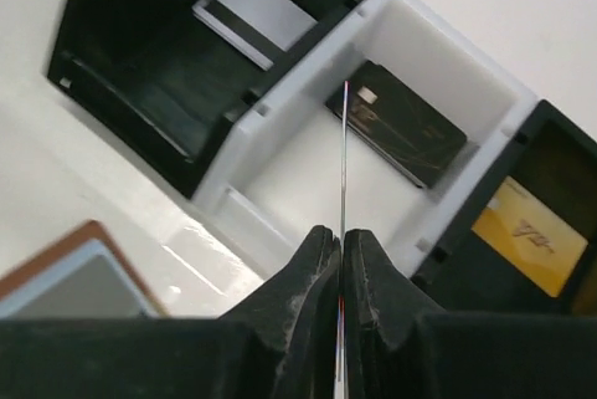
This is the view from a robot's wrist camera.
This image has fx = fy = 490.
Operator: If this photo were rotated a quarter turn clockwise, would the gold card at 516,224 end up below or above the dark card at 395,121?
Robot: below
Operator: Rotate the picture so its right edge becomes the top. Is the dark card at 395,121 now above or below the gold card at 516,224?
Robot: below
